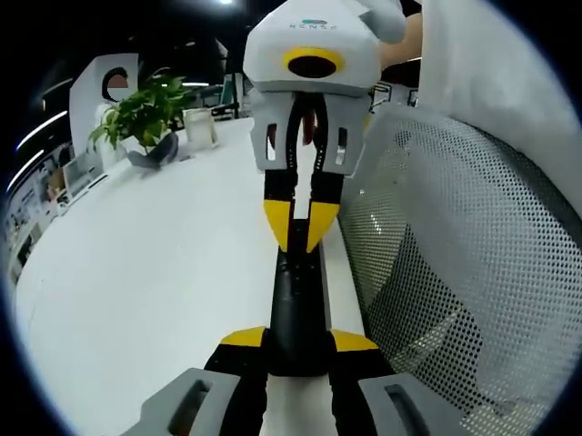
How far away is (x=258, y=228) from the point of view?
21.9cm

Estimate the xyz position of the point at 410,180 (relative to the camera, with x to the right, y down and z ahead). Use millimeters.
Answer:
(116, -60, 176)

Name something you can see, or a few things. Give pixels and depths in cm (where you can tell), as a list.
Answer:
- long black remote control [296,304]: 12.7 cm
- clear jar [199,127]
- potted plant [142,109]

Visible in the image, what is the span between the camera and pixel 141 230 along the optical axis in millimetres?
212

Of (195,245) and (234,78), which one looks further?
(234,78)

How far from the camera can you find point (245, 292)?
153mm

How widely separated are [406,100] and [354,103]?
7.15 metres

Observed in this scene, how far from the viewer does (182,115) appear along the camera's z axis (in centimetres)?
44.1

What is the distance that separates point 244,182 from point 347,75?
0.27 m

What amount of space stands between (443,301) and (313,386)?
0.407ft

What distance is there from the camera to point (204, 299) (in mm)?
145

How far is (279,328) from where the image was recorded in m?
0.11

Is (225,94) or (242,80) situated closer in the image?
(225,94)

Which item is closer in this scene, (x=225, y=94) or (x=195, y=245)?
(x=195, y=245)

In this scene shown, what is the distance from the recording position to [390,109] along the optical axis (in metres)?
0.20

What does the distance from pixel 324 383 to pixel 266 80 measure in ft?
0.63

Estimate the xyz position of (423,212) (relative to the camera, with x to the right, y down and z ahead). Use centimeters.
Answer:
(11.8, -2.4, 16.0)

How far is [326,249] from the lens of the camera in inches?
7.69
